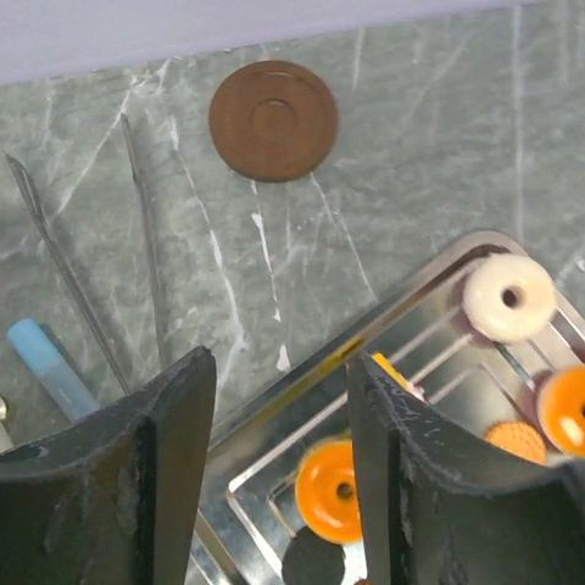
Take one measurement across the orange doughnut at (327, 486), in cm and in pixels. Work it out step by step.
Physical span ≈ 6.7 cm
Edge pixels: (320, 444), (332, 542)
Span in the image = √((332 − 320)² + (542 − 444)²) = 99 px
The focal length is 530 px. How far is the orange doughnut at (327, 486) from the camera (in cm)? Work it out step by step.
Distance from the camera = focal length × physical span ÷ span in the image = 530 × 6.7 ÷ 99 = 35.9 cm
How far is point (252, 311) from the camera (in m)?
0.426
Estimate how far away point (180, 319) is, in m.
0.424
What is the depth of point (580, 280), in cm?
43.8
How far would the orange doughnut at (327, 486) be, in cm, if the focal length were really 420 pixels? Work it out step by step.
Distance from the camera = focal length × physical span ÷ span in the image = 420 × 6.7 ÷ 99 = 28.4 cm
